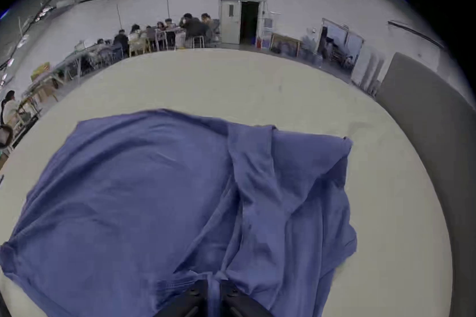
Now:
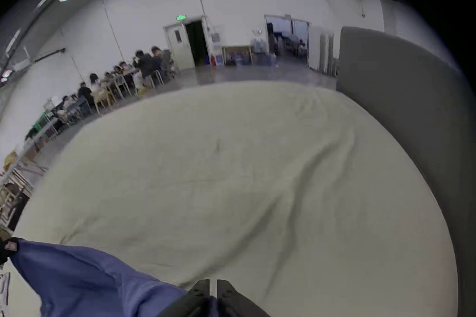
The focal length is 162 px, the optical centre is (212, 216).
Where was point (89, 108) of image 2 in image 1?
[122, 54]
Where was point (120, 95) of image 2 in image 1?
[157, 49]
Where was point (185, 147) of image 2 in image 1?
[249, 76]
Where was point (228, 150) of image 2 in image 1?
[290, 89]
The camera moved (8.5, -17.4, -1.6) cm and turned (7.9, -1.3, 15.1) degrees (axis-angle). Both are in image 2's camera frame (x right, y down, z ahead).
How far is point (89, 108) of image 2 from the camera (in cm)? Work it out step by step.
Match in image 1: (122, 54)
Lens distortion: too large to triangulate
Depth ≈ 354.2 cm
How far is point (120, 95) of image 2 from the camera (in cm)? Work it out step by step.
Match in image 1: (157, 49)
Lens distortion: too large to triangulate
Depth ≈ 372.4 cm
